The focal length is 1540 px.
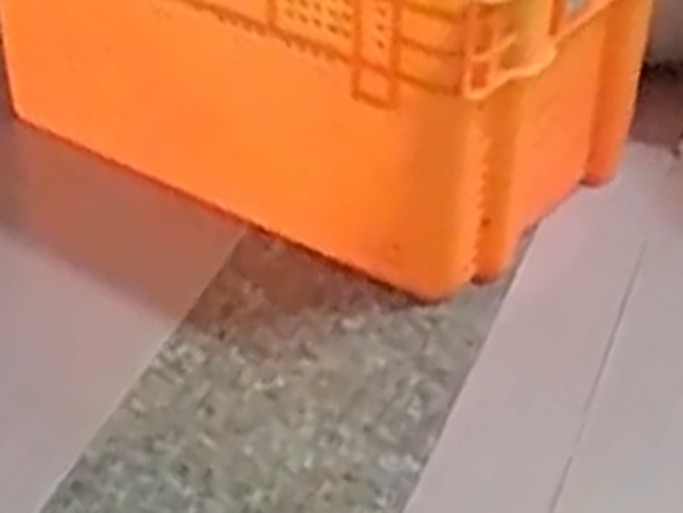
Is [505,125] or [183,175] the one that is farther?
[183,175]

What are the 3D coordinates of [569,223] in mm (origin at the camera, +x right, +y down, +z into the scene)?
(270, -39, 1829)

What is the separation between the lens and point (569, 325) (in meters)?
1.882

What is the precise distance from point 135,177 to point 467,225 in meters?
0.397

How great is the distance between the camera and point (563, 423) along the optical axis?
1916mm

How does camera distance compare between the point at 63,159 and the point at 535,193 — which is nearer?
the point at 535,193

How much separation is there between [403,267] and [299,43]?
0.230 meters

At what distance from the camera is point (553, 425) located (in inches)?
75.92

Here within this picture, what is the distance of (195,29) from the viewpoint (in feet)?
4.476

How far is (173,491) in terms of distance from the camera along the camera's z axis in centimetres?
118.3

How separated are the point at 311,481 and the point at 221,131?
1.237 ft

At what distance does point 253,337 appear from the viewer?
136.0cm

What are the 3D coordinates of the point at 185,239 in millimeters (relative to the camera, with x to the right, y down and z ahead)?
(-156, -17, 1532)

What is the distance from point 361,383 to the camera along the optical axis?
4.235 feet

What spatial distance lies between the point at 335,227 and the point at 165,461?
302 mm

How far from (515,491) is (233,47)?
2.780 feet

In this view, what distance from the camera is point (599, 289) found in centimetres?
183.4

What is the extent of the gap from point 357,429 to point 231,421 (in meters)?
0.103

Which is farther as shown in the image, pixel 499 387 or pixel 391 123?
pixel 499 387

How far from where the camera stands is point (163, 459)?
1218 mm

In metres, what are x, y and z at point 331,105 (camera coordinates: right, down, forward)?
(-0.009, -0.130, 1.318)

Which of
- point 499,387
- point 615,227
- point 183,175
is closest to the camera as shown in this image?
point 183,175

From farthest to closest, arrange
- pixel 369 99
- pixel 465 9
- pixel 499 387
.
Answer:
pixel 499 387, pixel 369 99, pixel 465 9
